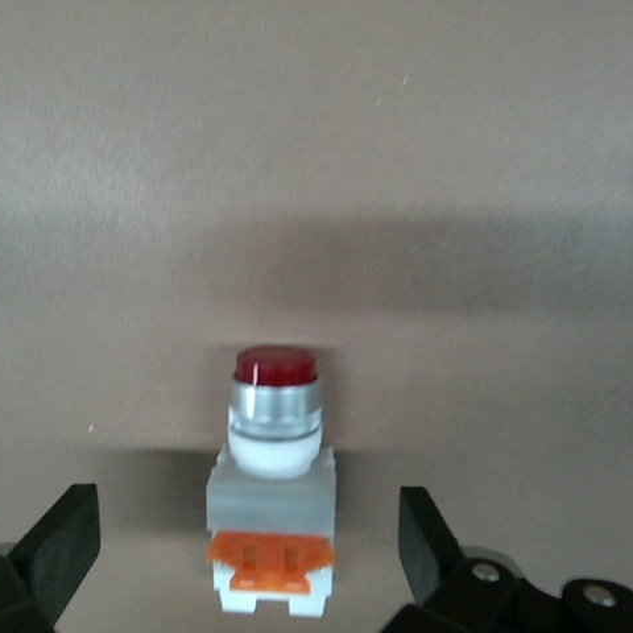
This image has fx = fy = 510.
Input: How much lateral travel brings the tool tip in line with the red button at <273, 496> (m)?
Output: 0.008 m right
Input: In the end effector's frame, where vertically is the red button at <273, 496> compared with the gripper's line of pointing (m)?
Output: 0.014 m up
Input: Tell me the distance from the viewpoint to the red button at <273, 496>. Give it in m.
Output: 0.145 m
